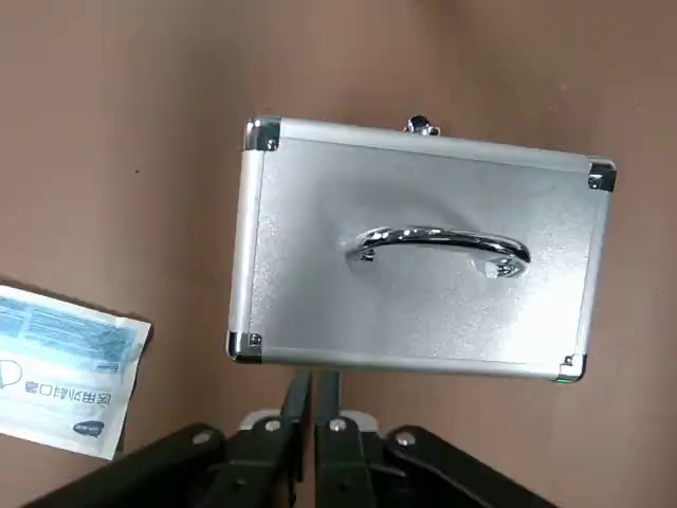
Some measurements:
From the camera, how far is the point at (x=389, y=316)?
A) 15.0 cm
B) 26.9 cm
B
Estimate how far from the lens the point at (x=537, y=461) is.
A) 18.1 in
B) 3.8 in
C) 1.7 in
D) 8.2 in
A
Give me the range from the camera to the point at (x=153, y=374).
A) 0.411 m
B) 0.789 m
A
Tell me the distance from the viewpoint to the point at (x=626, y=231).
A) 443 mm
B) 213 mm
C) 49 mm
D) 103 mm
A
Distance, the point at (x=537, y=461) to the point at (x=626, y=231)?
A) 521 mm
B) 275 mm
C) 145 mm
B
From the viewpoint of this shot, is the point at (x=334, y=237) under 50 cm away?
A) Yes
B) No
A
